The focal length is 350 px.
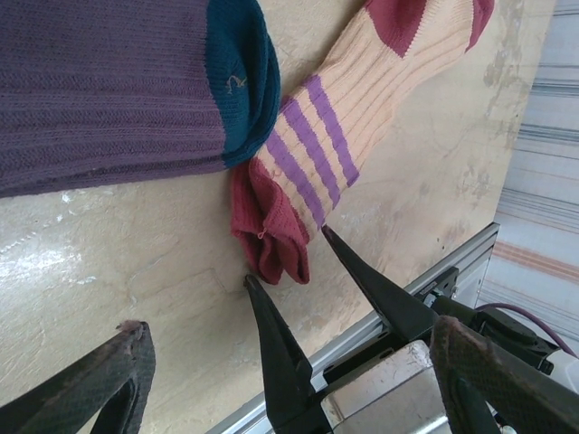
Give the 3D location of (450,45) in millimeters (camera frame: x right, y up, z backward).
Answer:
(134, 138, -285)

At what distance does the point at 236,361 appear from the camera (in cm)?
24.0

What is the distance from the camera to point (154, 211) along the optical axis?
0.163 m

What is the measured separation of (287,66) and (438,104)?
0.205m

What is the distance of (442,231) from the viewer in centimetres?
45.2

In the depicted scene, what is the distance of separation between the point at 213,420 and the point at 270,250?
135mm

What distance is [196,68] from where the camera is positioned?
14.2 centimetres

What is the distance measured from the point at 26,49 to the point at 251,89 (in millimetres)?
82

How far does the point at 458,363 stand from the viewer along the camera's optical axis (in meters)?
0.080

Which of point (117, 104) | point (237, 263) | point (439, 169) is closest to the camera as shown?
point (117, 104)

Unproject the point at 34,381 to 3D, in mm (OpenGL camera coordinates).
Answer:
(-107, -71, -148)

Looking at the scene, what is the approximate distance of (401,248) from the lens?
376 millimetres

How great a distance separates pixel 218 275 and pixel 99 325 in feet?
0.214

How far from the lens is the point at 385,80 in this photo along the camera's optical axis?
23.7 cm

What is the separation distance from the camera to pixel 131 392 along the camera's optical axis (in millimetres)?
83

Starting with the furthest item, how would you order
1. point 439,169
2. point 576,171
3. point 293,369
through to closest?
point 576,171 → point 439,169 → point 293,369

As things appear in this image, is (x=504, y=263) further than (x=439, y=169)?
Yes

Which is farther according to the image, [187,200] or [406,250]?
[406,250]

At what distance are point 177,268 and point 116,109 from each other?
8.6cm

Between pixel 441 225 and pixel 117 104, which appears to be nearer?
pixel 117 104

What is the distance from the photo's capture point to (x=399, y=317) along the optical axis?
0.179 meters

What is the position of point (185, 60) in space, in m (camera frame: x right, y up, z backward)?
(-0.040, 0.061, -0.139)
